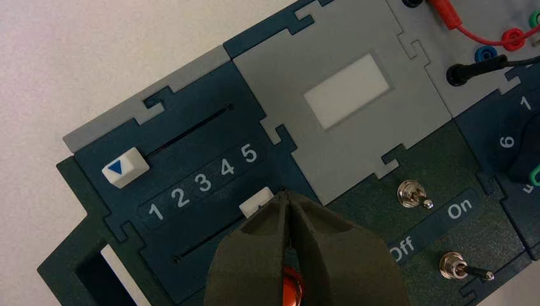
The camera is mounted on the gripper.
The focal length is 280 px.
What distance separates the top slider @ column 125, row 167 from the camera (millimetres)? 132 millimetres
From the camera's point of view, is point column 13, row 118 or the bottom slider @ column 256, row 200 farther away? point column 13, row 118
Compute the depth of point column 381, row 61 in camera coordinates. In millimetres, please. 164 millimetres
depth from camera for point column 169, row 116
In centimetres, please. 14.8 centimetres
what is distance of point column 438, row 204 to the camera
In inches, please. 6.6 inches
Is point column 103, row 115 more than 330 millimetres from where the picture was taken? no
